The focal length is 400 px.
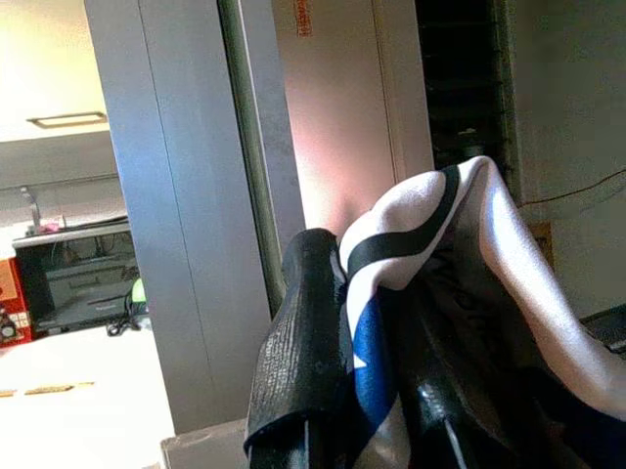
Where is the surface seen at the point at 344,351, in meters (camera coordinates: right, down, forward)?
(0.005, 0.019, 0.061)

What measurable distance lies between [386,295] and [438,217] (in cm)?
1.8

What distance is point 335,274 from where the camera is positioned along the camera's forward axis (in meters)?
0.074

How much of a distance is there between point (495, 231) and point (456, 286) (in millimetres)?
13

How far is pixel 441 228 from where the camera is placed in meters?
0.072

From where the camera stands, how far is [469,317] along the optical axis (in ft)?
0.249

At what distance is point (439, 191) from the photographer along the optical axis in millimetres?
75

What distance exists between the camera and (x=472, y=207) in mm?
76

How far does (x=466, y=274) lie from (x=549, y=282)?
15 millimetres

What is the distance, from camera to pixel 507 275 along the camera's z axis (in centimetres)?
7.2

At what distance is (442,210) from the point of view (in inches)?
2.90

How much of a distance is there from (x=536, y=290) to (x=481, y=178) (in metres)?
0.023

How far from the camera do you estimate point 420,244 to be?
0.070m

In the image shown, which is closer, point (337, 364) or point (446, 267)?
point (337, 364)

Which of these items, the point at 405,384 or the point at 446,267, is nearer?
the point at 405,384

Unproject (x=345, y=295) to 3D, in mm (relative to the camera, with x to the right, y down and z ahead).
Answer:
(6, 11, 69)

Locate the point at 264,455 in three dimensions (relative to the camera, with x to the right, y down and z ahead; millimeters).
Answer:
(-7, 31, 54)

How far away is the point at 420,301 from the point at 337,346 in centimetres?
1.7

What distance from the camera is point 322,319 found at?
0.210ft
